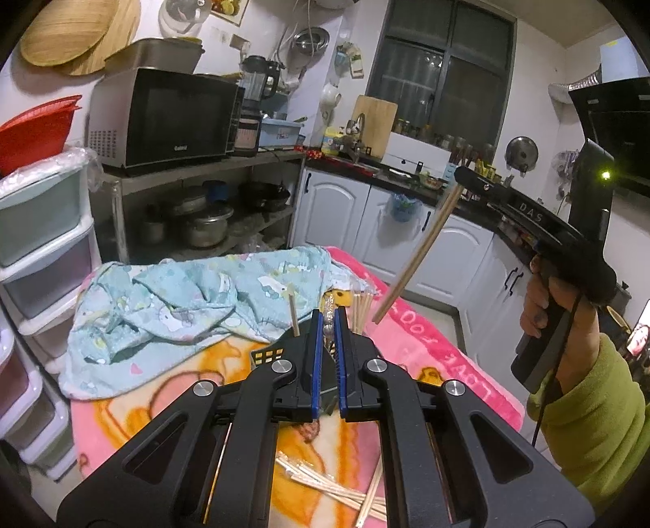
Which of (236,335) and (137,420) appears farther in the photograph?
(236,335)

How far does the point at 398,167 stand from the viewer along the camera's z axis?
1831mm

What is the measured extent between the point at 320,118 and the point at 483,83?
56.65 inches

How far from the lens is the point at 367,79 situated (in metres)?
1.600

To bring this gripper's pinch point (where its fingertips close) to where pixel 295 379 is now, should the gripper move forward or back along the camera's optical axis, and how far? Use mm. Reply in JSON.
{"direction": "back", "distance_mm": 54}

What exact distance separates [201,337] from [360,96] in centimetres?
196.5

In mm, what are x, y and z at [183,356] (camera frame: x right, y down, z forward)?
(-244, 169, 360)

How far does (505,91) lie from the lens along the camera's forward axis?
51.45 inches

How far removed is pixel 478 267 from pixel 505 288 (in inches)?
16.09

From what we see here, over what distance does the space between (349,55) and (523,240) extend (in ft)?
5.727

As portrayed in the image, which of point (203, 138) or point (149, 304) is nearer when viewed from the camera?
point (149, 304)

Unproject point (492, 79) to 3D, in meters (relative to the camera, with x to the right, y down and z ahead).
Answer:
(1.405, -1.503, 1.318)

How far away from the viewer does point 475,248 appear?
4.433 feet

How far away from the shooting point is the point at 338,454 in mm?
287

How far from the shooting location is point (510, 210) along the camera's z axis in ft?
0.501

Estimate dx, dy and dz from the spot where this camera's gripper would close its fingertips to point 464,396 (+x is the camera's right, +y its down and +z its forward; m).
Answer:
(0.042, 0.007, -0.072)

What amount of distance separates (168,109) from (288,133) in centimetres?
86.1

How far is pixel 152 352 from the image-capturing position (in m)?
0.343

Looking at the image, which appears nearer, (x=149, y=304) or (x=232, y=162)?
(x=149, y=304)

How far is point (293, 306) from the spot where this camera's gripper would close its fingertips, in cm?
16.1

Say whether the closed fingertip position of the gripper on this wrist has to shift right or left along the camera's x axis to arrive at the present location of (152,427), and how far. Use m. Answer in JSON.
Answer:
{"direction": "left", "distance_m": 0.048}

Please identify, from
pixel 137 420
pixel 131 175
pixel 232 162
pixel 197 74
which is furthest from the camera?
pixel 232 162

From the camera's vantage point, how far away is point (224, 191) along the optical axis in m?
1.088

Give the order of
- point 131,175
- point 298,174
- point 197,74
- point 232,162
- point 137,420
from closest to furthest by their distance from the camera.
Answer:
point 137,420 < point 131,175 < point 197,74 < point 232,162 < point 298,174

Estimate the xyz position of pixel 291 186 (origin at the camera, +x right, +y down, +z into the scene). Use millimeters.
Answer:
(-211, -463, 1548)

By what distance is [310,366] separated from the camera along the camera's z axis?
0.265 feet

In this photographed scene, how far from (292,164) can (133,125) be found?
113.4 cm
